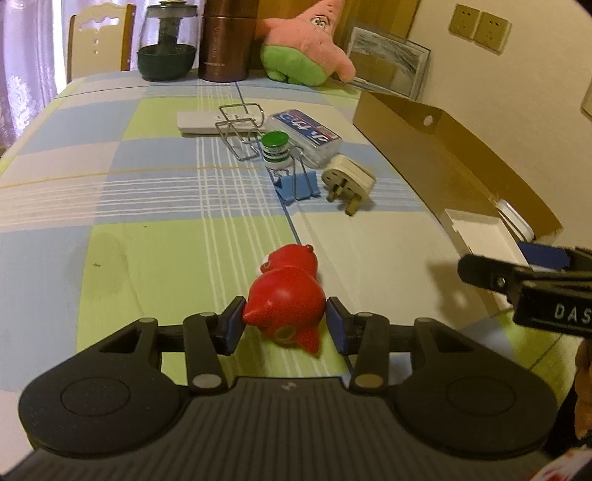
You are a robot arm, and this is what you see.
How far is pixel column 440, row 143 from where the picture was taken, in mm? Pixel column 440, row 143 sits about 476 mm away.
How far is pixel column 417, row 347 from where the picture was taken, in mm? Pixel column 417, row 347 sits about 80 mm away.
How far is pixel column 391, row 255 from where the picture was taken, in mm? Pixel column 391, row 255 sits about 239 mm away.
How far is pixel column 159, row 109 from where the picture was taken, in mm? Pixel column 159, row 109 sits about 353 mm away.
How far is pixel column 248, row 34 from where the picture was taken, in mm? Pixel column 248, row 34 sits about 431 mm away.
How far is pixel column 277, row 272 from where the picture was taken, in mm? Pixel column 277, row 272 sits about 147 mm away.
